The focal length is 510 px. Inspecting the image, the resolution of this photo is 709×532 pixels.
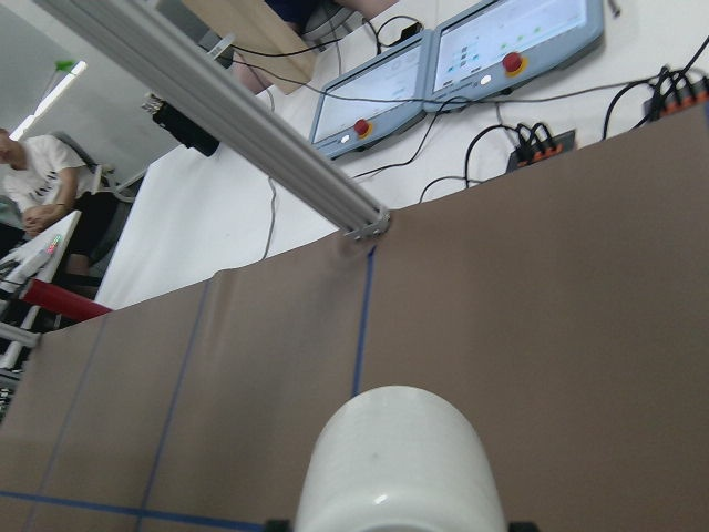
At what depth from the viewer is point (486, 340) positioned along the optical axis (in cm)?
53.3

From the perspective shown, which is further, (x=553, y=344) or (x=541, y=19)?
(x=541, y=19)

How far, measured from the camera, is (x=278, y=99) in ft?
4.526

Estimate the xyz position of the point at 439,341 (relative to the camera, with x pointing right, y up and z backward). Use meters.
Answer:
(0.093, -0.086, -0.570)

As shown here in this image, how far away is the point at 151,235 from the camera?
1.531 m

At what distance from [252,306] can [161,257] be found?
69.2cm

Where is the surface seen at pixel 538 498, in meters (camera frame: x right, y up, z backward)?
(0.155, -0.198, -0.434)

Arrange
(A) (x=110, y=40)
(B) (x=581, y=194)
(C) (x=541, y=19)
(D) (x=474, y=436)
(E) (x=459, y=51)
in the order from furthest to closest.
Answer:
(E) (x=459, y=51)
(C) (x=541, y=19)
(B) (x=581, y=194)
(A) (x=110, y=40)
(D) (x=474, y=436)

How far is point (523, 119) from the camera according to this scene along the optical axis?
0.779 m

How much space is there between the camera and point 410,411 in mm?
152

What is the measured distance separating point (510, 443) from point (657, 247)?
8.77 inches

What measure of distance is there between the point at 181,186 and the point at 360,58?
700 millimetres

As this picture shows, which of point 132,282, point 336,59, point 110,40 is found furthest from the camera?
point 132,282

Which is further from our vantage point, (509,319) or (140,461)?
(140,461)

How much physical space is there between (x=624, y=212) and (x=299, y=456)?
1.494ft

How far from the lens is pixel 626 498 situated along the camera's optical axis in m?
0.394

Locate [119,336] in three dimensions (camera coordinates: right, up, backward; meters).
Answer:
(-0.513, -0.156, -1.110)

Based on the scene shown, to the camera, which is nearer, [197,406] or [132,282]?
[197,406]

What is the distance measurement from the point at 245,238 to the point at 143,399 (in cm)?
40.8

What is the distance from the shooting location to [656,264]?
0.457 meters

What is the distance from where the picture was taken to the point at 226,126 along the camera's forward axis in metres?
0.552

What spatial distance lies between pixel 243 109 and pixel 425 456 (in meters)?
0.475

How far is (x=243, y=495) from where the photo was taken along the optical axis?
65.9 cm
